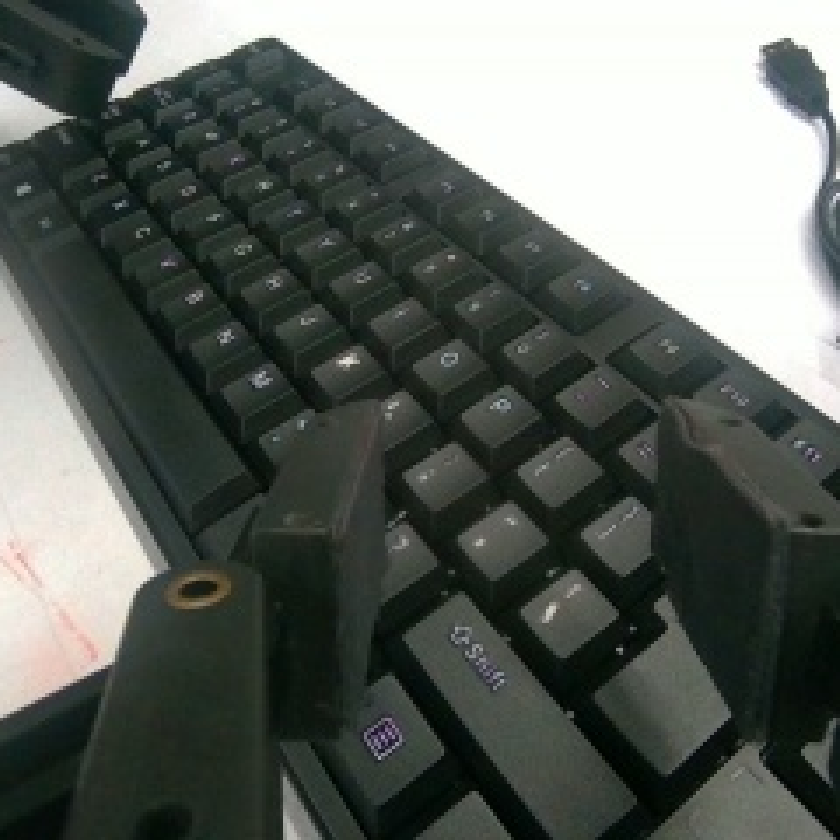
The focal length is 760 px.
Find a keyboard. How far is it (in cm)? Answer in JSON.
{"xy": [271, 267], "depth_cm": 20.5}
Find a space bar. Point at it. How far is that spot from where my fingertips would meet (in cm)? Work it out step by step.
Where the fingertips would meet: pixel (514, 463), depth ≈ 11.2 cm
Space bar: pixel (201, 470), depth ≈ 16.5 cm
Ahead = object depth - fingertip depth = 16.5 - 11.2 = 5.3 cm
Right of the fingertips ≈ -6.3 cm
Down from the fingertips ≈ 0.5 cm
Total distance = sqrt(ahead^2 + right^2 + down^2) = sqrt(5.3^2 + (-6.3)^2 + 0.5^2) = 8.2 cm
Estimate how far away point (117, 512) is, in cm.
18.2
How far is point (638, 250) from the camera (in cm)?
23.2
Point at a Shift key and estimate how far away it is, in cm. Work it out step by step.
Position in the image: (561, 796)
Opposite edges: (476, 770), (554, 705)
Span in the image = sqrt((554 - 476)^2 + (770 - 705)^2) = 102 px
Physical span ≈ 1.6 cm
Depth = focal length * physical span / span in the image = 760 * 1.6 / 102 = 11.9 cm
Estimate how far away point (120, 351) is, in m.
0.19
